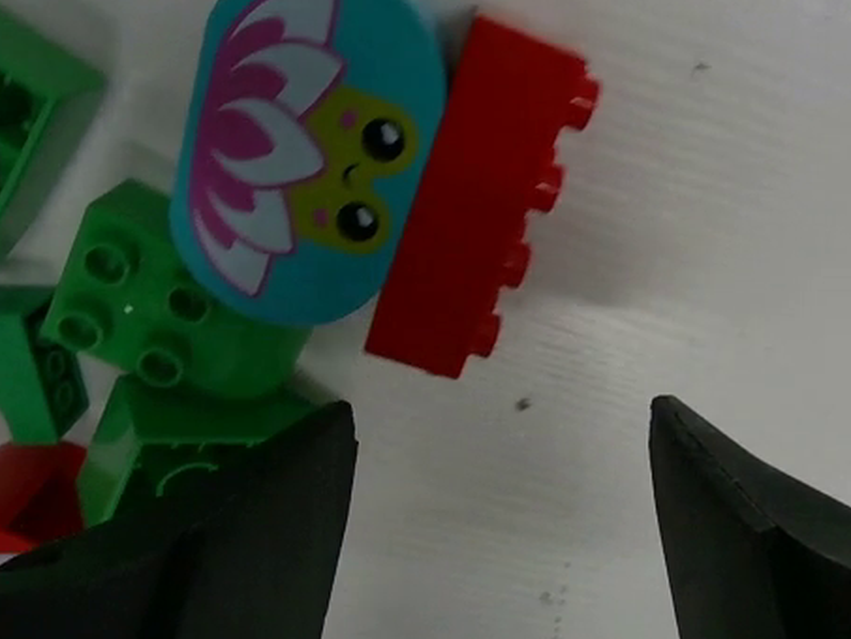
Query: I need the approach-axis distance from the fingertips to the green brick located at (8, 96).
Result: 3.4 cm
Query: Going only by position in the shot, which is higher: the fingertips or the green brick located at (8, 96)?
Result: The green brick located at (8, 96)
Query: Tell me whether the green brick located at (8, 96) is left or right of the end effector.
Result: Left
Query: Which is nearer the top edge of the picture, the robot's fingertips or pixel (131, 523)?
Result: The robot's fingertips
